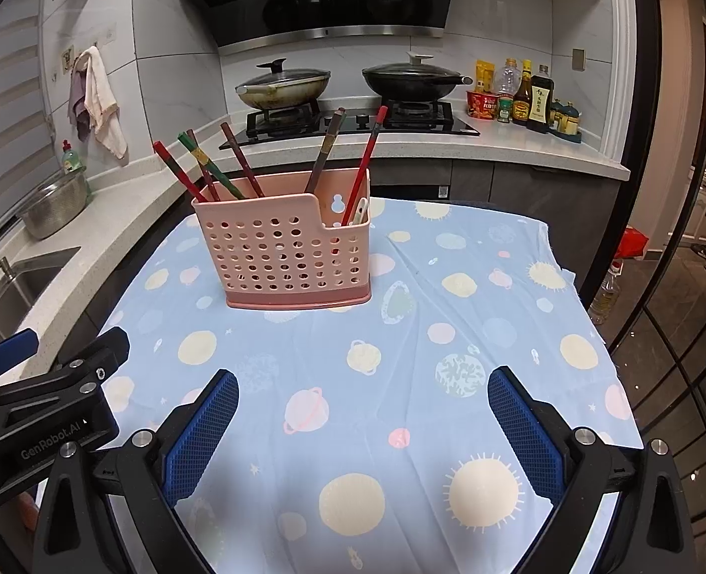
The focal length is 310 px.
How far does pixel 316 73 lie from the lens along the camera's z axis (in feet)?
2.63

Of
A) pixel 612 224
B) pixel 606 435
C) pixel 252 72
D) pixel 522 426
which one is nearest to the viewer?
pixel 522 426

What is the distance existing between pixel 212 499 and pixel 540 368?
0.34 meters

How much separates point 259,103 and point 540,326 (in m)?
0.95

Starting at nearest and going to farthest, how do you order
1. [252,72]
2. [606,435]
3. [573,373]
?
[606,435] < [573,373] < [252,72]

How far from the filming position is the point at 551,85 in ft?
2.46

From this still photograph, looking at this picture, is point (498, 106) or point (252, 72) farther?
point (252, 72)

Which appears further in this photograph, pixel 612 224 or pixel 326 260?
pixel 612 224

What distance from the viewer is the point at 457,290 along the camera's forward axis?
14.85 inches

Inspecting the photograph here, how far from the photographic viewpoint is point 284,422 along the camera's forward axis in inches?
10.16

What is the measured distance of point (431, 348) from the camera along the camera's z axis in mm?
312

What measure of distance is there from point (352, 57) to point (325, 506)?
1354 mm

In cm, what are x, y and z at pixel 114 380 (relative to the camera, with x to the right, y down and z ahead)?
(-29.5, 11.4, 28.4)

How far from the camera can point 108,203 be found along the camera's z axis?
0.60m

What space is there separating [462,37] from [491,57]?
154 mm

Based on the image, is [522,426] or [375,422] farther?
[375,422]

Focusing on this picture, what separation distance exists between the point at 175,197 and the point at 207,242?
1.430 feet

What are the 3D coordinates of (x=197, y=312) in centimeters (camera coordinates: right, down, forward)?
(-20.5, 3.3, 37.0)

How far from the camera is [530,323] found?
325mm

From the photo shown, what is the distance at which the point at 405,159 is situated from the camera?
0.73 meters

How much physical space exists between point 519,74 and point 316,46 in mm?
829

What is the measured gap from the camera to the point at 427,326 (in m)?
0.34

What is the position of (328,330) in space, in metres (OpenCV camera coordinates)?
(-0.028, 0.048, 0.340)
